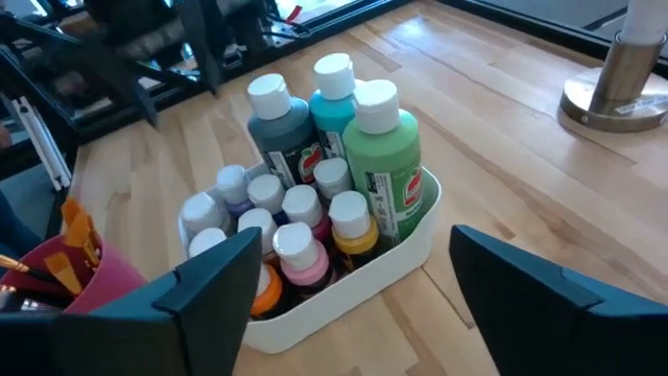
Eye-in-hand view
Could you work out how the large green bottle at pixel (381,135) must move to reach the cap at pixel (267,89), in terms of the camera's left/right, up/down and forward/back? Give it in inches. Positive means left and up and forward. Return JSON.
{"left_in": 3.0, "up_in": 1.4, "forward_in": 1.1}
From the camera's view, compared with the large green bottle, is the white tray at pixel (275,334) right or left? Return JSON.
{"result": "left"}
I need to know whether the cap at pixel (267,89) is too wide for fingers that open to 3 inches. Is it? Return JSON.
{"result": false}
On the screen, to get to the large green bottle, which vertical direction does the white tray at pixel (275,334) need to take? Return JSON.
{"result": "up"}
